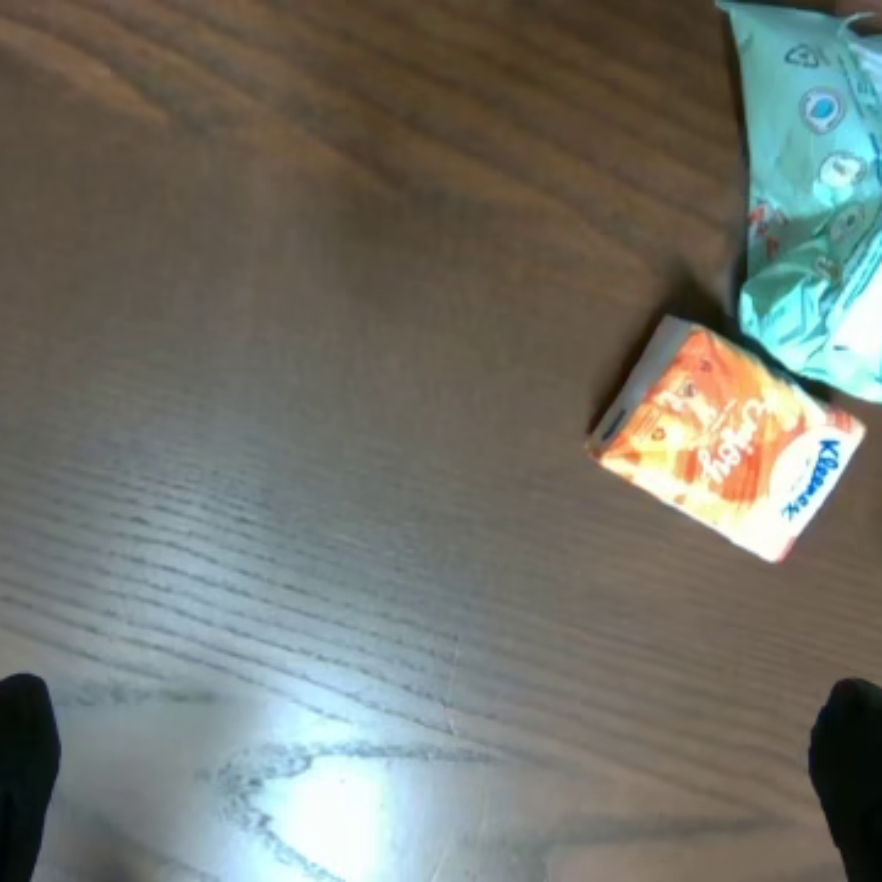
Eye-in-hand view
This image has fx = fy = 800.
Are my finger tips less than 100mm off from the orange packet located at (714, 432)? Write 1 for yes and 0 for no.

0

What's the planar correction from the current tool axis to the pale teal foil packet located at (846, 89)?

Shift 121mm to the right and 64mm up.

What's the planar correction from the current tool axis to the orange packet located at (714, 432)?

Move 88mm to the right and 34mm down.

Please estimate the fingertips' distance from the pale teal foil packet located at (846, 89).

226mm in a straight line.

